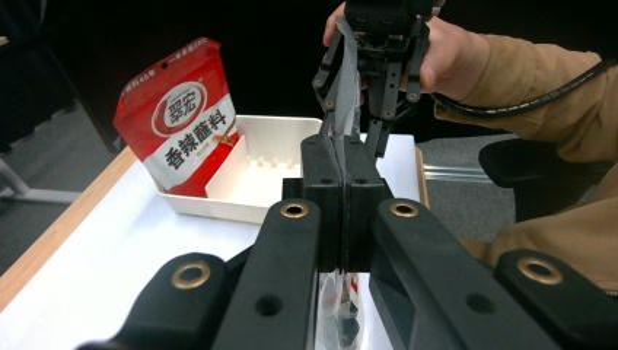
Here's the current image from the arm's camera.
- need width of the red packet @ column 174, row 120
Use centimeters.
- Roughly 14.9 centimetres
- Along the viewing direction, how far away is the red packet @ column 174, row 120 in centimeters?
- Roughly 40.0 centimetres
